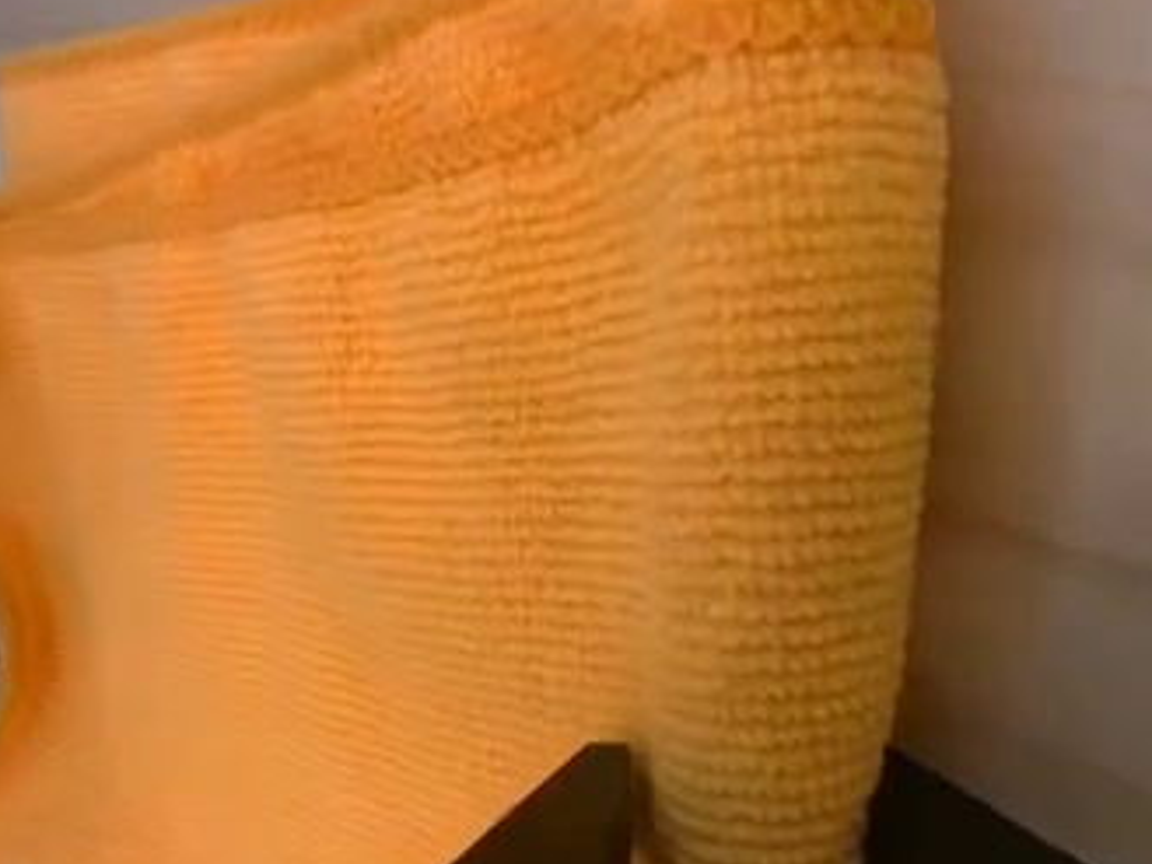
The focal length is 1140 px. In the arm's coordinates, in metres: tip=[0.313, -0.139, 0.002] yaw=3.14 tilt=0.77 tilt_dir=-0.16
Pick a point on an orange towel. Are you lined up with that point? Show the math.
Orange towel: pixel (411, 341)
Going straight down, the gripper lands at: (760, 782)
Offset right in the picture ≈ -0.045 m
Offset up in the picture ≈ 0.041 m
Picture right, in the arm's axes = (cos(yaw), sin(yaw)) = (cos(3.14), sin(3.14)) = (-1.000, 0.002)
Picture up, in the arm's axes = (-sin(yaw), cos(yaw)) = (-0.002, -1.000)
Move = offset right × picture right + offset up × picture up = -0.045 × (-1.000, 0.002) + 0.041 × (-0.002, -1.000) = (0.045, -0.041) m
Target = tip + move = (0.313, -0.139) + (0.045, -0.041) = (0.358, -0.180) m
Length of the move = √(0.045² + (-0.041)²) = 0.061 m
Lined up (within 0.02 m)? 0.061 ≥ 0.02, so no
